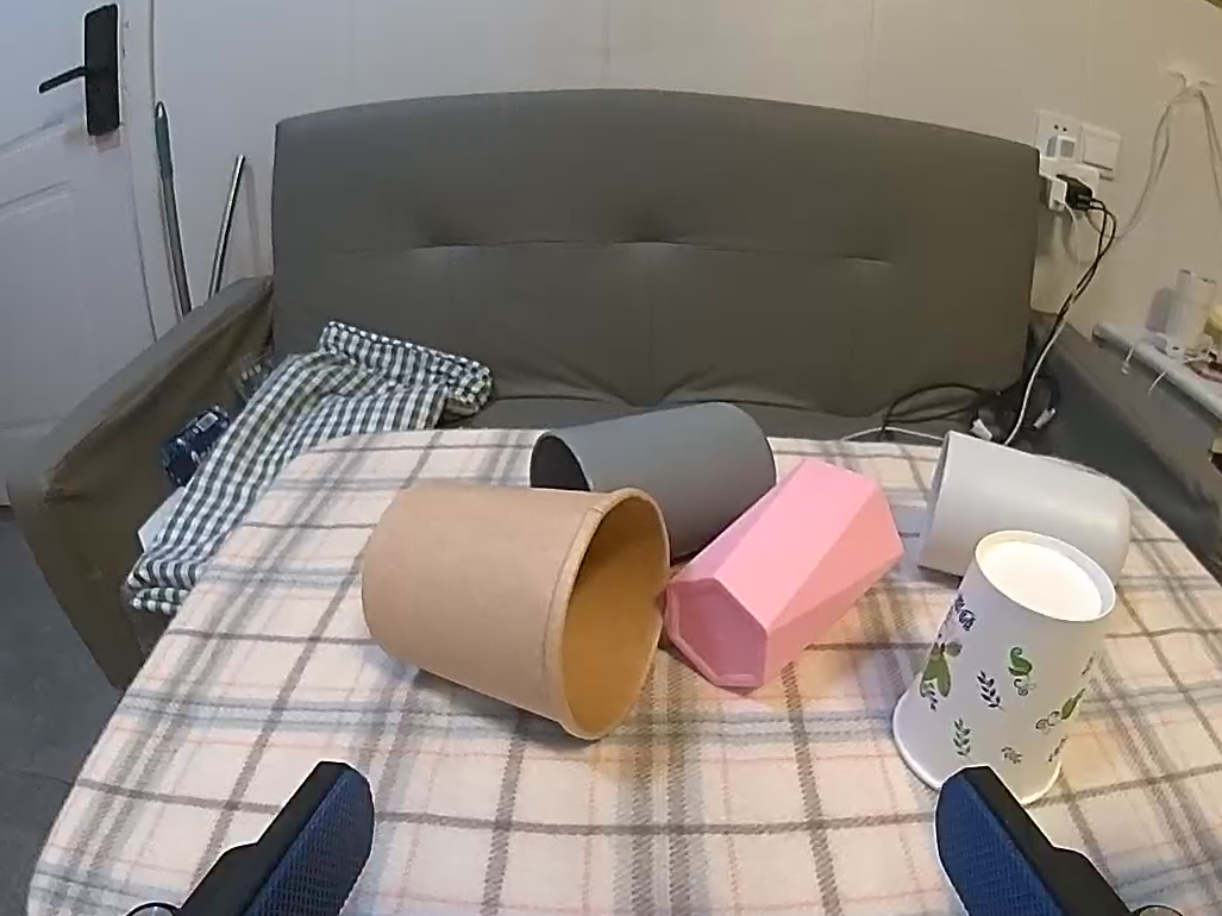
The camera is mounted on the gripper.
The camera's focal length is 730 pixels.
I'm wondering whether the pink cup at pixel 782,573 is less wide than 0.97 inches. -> no
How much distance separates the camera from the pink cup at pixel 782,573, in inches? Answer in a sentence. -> The range from the camera to the pink cup at pixel 782,573 is 10.5 inches.
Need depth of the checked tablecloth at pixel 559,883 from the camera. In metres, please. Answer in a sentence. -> In this image, the depth of the checked tablecloth at pixel 559,883 is roughly 0.210 metres.
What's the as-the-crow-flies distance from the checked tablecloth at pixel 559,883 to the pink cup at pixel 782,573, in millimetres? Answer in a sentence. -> Going straight from the checked tablecloth at pixel 559,883 to the pink cup at pixel 782,573 covers 135 millimetres.
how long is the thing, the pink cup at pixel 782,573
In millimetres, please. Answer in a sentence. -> The true length of the pink cup at pixel 782,573, not its pixel size, is 109 millimetres.
